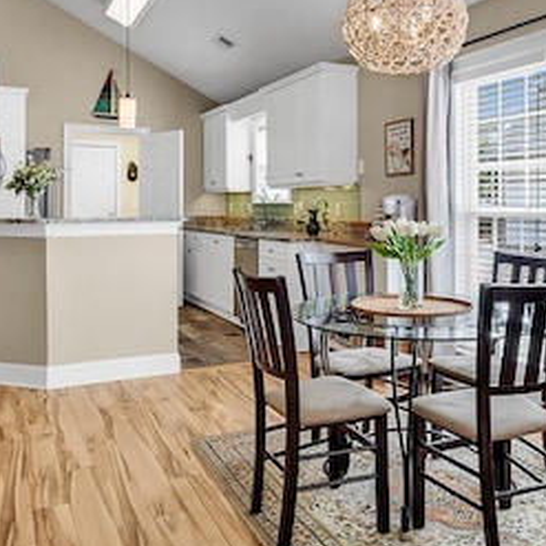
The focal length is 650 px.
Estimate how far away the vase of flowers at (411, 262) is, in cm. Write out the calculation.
Edge pixels: (406, 218), (406, 308)
Real size: about 35.9 cm
Size in the image = 308 - 218 = 90 px
Depth = focal length * real size / size in the image = 650 * 35.9 / 90 = 259.3 cm
